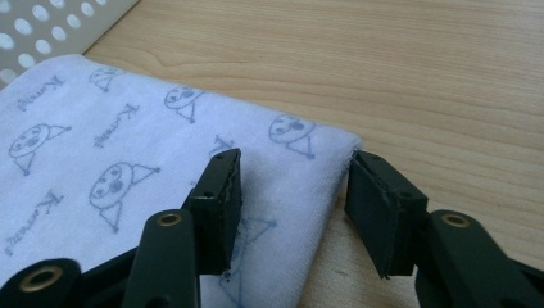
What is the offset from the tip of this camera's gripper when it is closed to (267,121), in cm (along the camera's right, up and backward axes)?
(-1.0, 2.0, 0.0)

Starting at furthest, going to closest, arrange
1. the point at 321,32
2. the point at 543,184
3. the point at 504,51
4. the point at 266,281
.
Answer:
the point at 321,32 → the point at 504,51 → the point at 543,184 → the point at 266,281

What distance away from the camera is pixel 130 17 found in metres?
0.24

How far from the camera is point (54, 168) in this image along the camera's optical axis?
12.2 cm

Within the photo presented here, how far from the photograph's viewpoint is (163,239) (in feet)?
0.19

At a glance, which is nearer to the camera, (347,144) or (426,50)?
(347,144)

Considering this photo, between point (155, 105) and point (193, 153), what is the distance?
1.68 inches

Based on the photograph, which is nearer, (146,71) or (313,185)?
(313,185)

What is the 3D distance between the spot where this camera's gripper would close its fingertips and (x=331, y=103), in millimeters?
52

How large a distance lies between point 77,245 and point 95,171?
34 mm

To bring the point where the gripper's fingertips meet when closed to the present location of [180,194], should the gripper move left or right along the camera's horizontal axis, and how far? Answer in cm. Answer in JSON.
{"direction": "left", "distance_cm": 3.9}

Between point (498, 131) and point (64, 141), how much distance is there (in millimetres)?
195

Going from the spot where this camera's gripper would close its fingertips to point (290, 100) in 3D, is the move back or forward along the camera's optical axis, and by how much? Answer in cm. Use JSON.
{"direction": "forward", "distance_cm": 4.0}

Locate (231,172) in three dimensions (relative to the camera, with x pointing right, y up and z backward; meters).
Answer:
(-0.012, -0.006, -0.081)

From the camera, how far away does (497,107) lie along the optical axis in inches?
4.95

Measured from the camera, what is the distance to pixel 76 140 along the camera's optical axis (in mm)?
129

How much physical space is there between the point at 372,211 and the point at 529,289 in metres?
0.04

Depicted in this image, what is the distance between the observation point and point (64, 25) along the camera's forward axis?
0.20 metres

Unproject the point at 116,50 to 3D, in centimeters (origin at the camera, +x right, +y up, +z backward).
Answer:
(-12.0, 8.0, -21.4)

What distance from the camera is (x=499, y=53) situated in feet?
0.47

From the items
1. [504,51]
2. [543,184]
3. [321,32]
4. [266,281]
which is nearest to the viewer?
[266,281]

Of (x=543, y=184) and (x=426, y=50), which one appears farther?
(x=426, y=50)

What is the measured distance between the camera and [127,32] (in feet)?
0.74

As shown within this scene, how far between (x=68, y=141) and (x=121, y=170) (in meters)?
0.04

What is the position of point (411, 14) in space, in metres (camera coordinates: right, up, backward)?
(0.086, 0.086, -0.171)

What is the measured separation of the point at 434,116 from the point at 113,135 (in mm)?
149

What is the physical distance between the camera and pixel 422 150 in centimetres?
12.1
